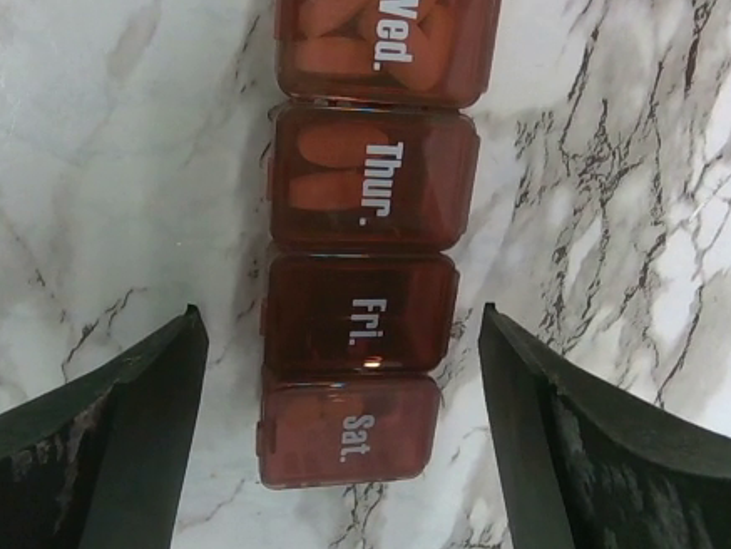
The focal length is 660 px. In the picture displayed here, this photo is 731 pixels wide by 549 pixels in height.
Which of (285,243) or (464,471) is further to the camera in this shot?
(464,471)

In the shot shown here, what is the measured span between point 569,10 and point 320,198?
0.236 feet

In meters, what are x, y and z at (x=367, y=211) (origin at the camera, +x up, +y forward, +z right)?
(0.012, 0.127, 0.000)

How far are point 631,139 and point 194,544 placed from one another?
0.507 ft

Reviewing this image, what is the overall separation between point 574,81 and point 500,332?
0.06m

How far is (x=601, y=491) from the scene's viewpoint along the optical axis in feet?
0.25

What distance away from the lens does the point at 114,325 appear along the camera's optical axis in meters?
0.15

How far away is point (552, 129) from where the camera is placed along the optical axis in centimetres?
15.3

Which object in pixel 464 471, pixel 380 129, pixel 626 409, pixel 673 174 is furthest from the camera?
pixel 464 471

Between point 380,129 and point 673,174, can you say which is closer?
point 380,129

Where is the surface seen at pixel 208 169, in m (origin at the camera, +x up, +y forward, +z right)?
(0.023, 0.141, -0.034)

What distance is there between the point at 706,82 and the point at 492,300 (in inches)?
2.91

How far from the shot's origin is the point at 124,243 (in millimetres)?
143

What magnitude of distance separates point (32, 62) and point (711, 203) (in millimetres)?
163

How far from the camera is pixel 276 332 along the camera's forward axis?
0.13 m

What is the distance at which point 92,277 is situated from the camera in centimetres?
14.5

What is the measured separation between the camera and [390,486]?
186 millimetres

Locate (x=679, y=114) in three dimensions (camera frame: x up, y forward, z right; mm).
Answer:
(39, 158, 77)

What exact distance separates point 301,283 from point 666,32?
0.336 feet

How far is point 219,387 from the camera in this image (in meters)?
0.16

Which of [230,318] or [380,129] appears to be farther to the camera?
[230,318]

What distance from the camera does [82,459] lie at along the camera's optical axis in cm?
8.7

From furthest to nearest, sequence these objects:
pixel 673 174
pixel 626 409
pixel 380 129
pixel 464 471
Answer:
pixel 464 471
pixel 673 174
pixel 380 129
pixel 626 409
